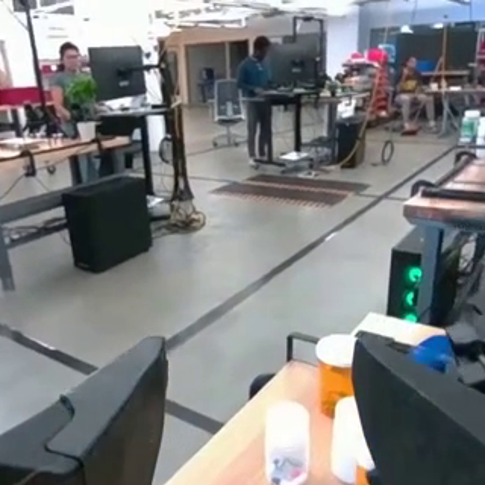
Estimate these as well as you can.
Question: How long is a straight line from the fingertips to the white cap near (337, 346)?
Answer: 35.4 centimeters

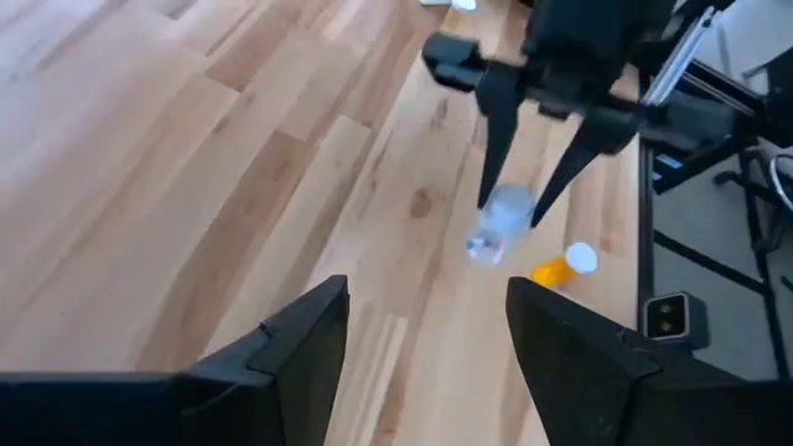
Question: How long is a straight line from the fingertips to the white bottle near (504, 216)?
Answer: 20.1 centimeters

